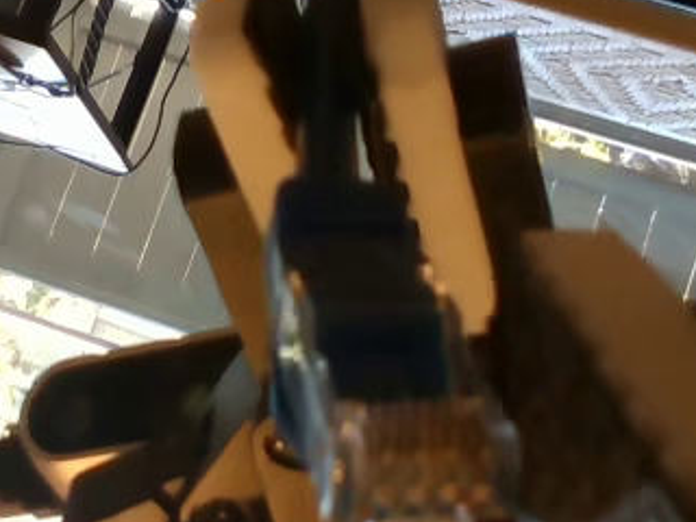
Estimate the camera's range to point (675, 96). I need it in m. Roughly is fine. -> 2.1 m
Quick one: depth of point (94, 325) in m? Roughly is fine. -> 3.3 m
Report the depth value at point (96, 155). I need it in m. Roughly is fine. -> 2.2 m
I'm trying to figure out how much farther back point (148, 70) is than point (679, 462). Any idea in m? Roughly is fine. -> 2.1 m
What is the true 3D distance from point (460, 244) to point (148, 70) in m? Roughly is fine. -> 2.1 m
Roughly how far is point (94, 325) from point (96, 155) in the actual scene in m? Roughly is fine. -> 1.1 m
